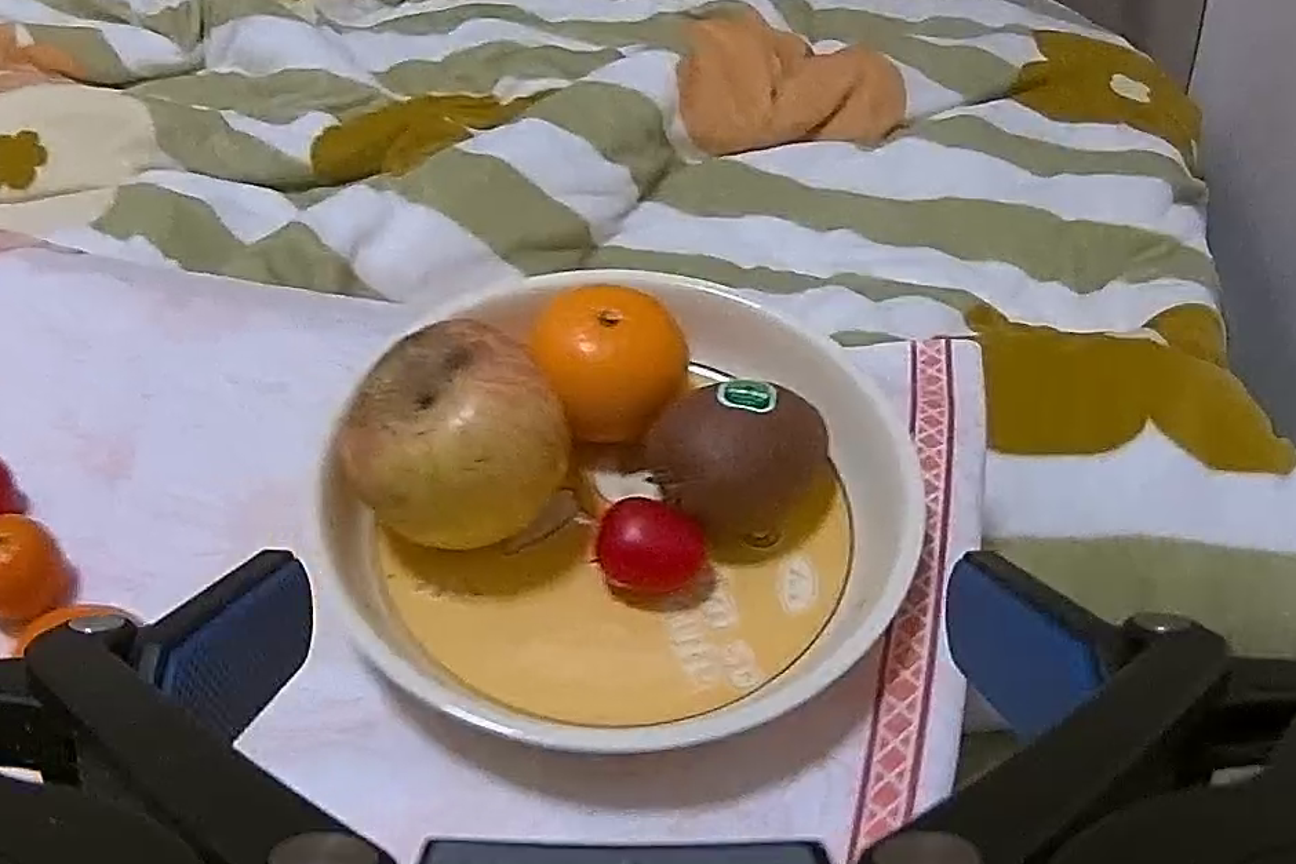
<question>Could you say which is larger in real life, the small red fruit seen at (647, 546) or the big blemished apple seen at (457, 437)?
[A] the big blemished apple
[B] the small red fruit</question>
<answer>A</answer>
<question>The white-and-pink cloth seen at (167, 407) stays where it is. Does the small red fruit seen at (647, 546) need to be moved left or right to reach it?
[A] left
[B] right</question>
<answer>A</answer>
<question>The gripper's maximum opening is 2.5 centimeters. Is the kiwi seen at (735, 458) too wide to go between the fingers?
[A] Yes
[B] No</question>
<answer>A</answer>
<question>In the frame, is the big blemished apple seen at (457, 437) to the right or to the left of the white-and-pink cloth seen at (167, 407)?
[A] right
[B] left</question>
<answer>A</answer>
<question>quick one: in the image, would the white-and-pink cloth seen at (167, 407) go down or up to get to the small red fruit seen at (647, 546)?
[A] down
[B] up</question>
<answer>A</answer>
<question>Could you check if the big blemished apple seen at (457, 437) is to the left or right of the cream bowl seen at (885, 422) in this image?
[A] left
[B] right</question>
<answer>A</answer>
